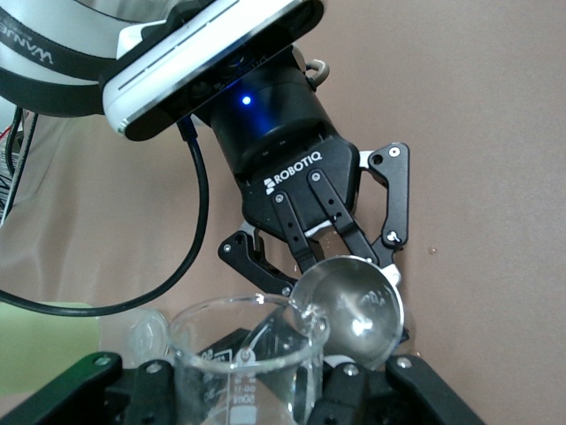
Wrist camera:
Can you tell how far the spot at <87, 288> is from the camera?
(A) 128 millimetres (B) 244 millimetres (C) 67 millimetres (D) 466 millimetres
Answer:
(D)
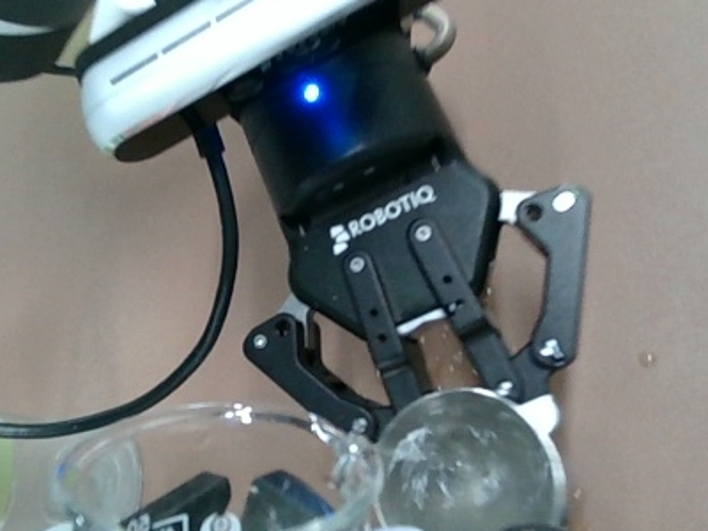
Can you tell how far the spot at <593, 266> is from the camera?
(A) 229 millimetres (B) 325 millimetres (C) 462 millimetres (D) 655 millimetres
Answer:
(B)
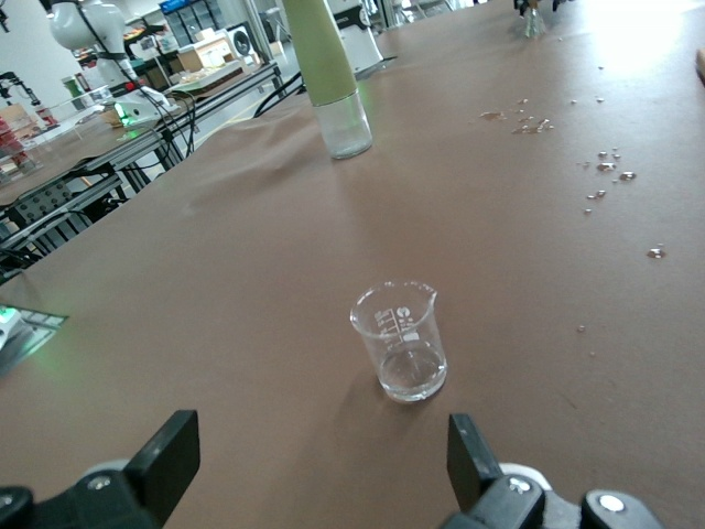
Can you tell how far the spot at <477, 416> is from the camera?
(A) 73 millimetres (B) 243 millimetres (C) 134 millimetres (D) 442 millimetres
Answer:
(B)
